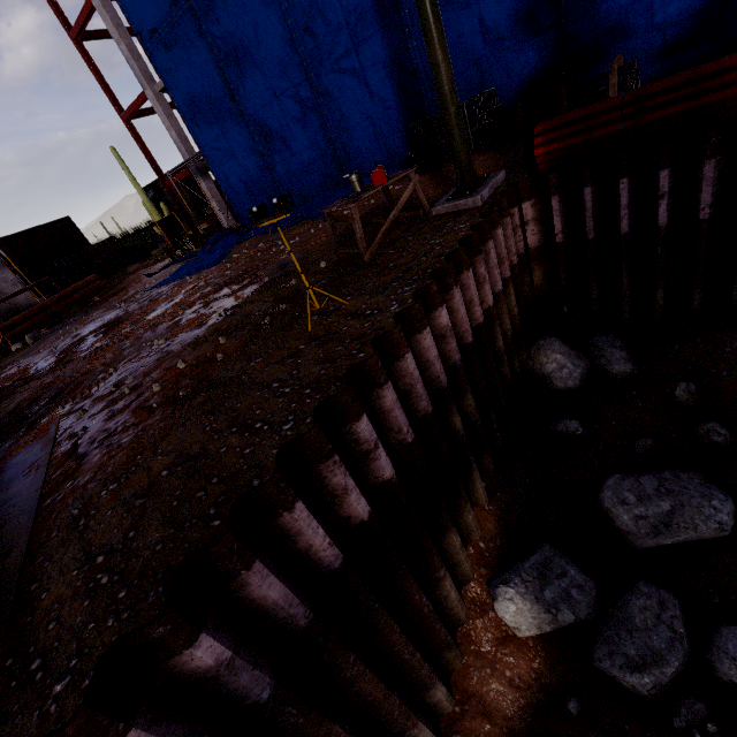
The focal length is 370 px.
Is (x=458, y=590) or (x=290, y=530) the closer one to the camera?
(x=290, y=530)

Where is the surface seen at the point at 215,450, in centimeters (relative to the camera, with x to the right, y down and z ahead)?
(-139, 75, 335)

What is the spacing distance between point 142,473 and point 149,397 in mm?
1854

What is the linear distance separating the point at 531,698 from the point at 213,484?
18.5 ft

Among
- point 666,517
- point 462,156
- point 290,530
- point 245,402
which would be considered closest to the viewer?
point 290,530

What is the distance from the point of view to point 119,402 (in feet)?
17.4

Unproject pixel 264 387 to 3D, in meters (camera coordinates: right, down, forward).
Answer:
(-1.13, 0.21, 3.99)

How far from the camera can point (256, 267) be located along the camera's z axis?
9312mm

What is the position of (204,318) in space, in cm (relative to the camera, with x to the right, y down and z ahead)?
(-327, -100, 734)

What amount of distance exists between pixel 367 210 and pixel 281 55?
8294mm

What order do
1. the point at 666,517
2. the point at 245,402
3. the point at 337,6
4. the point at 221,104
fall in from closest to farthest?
the point at 245,402 → the point at 666,517 → the point at 337,6 → the point at 221,104

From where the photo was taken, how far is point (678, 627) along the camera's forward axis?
457 centimetres

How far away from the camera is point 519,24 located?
9719mm

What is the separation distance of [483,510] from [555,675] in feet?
7.65

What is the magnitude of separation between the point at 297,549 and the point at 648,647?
4.79 meters

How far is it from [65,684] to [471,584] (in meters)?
5.28

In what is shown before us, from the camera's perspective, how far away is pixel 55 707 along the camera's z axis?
1.96 metres

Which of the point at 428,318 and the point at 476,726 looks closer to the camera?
the point at 428,318

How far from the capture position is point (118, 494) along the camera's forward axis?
334 centimetres

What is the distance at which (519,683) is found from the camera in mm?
5289

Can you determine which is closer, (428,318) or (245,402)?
(245,402)

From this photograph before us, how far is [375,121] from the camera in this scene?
43.1 ft

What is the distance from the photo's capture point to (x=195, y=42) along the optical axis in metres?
14.8
